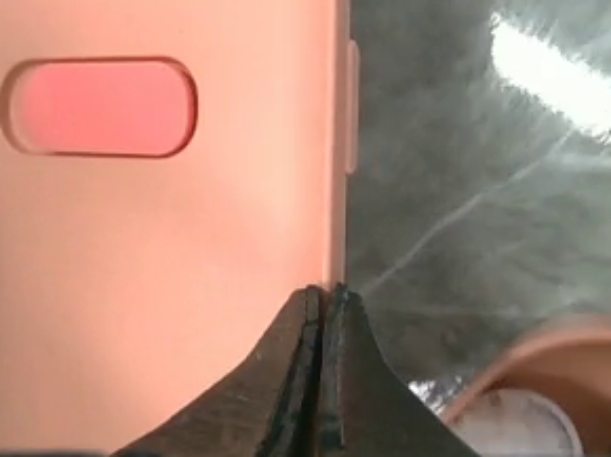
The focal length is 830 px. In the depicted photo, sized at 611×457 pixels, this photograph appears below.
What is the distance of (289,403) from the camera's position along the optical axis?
0.309 feet

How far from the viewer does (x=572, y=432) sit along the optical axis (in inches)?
7.81

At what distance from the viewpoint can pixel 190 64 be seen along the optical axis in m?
0.16

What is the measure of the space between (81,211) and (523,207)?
0.382 ft

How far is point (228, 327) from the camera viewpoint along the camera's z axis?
0.521 ft

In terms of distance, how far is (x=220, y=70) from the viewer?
0.15m

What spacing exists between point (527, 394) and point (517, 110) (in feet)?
0.25

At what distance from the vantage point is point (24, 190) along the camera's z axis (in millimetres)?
176

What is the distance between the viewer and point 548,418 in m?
0.20

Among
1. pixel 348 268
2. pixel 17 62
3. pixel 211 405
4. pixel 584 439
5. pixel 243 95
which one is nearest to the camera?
pixel 211 405

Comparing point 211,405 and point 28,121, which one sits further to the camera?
point 28,121

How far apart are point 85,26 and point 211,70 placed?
0.03m

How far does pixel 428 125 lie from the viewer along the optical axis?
0.23m

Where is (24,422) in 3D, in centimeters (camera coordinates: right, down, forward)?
(-6.0, 4.1, 18.1)

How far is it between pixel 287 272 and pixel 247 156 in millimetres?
22

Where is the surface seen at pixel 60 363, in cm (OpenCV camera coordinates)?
(-5.1, 2.8, 17.5)

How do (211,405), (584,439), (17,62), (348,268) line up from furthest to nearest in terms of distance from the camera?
1. (348,268)
2. (584,439)
3. (17,62)
4. (211,405)

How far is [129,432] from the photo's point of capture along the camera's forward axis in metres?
0.17

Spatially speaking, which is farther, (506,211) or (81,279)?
(506,211)

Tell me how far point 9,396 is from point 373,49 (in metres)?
0.13

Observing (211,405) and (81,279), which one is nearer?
(211,405)

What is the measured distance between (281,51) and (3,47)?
2.53 inches

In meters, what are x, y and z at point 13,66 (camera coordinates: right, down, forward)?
(-0.060, -0.034, 0.174)
